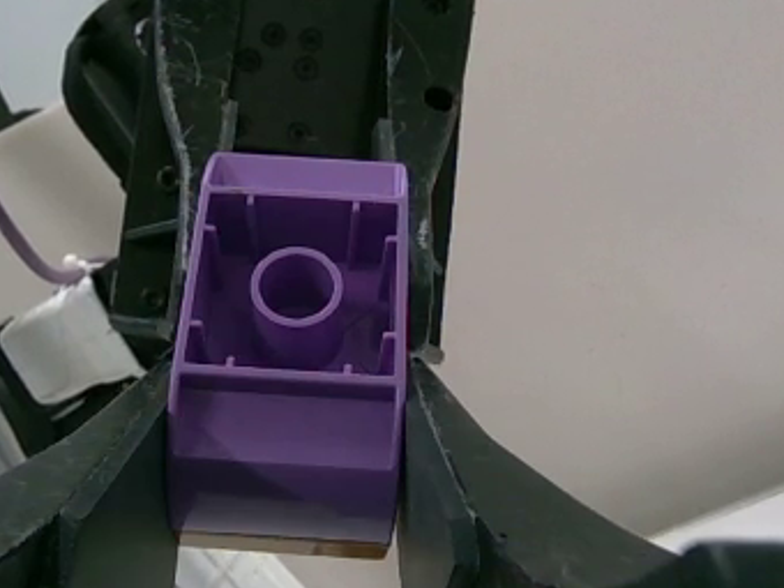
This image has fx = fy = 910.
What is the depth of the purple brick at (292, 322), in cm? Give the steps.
Actual span ≈ 5.9 cm
Opposite edges: (278, 536), (303, 159)
Span in the image = √((303 - 278)² + (536 - 159)²) = 378 px
Distance from the camera = focal length · actual span / span in the image = 910 · 5.9 / 378 = 14.2 cm
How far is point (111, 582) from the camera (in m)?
0.091
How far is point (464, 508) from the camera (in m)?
0.085
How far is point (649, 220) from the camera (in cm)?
76.8
